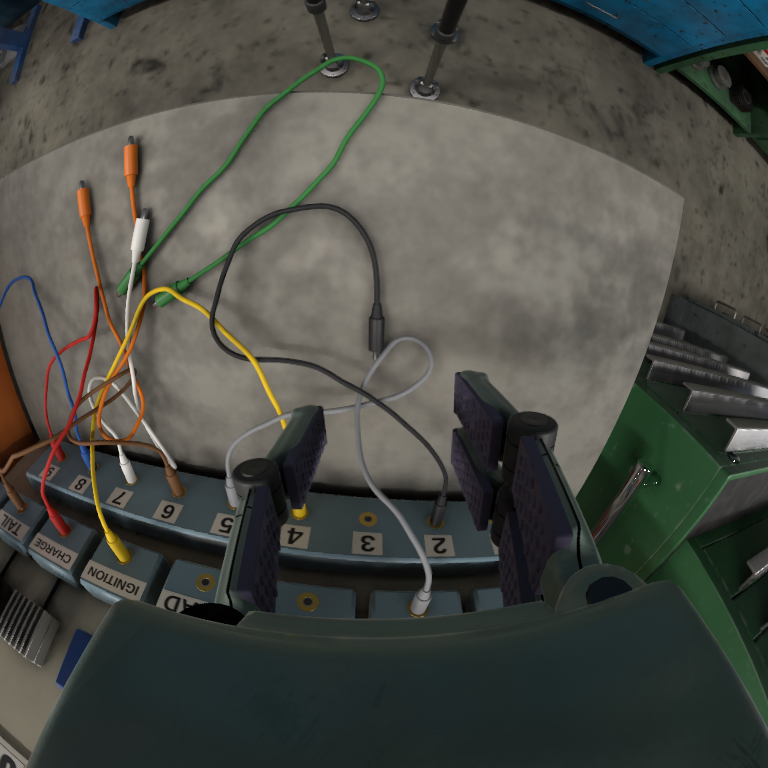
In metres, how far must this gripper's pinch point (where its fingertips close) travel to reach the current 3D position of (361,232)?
0.153

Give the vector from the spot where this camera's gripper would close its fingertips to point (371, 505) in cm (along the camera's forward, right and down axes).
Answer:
(18.0, -1.4, 9.5)

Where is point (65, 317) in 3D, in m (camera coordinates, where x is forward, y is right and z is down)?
(0.234, -0.335, -0.070)

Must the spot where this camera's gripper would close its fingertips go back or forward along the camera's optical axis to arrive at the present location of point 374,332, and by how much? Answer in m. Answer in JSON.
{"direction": "forward", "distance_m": 0.114}

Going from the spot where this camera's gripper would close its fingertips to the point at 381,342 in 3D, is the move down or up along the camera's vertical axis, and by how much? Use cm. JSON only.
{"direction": "up", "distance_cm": 5.3}

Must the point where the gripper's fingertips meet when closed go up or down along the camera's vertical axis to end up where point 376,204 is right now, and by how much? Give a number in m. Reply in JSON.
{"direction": "up", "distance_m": 0.146}

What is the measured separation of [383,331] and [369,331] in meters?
0.010

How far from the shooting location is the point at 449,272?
23.3cm

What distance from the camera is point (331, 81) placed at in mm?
739

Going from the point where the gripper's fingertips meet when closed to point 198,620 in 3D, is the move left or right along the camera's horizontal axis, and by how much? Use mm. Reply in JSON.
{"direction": "left", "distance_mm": 26}

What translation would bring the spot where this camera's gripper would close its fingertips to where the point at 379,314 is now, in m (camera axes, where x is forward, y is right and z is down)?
(0.110, -0.006, -0.072)

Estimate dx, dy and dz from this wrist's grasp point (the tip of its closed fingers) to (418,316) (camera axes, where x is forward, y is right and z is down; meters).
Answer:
(0.121, 0.024, -0.073)

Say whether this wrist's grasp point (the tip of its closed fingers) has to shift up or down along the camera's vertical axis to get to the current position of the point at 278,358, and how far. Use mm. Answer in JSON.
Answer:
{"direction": "up", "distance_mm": 41}

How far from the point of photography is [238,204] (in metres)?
0.204

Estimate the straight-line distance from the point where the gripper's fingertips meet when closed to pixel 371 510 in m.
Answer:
0.201

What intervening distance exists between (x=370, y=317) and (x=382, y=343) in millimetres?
22

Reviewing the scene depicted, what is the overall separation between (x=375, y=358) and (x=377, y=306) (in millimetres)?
41

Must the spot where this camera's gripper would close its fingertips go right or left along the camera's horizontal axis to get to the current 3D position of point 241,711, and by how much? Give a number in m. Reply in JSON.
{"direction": "left", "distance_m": 0.017}

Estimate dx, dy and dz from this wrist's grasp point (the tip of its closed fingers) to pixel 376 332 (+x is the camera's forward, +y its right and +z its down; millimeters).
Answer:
(114, -8, -60)

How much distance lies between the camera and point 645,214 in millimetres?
201
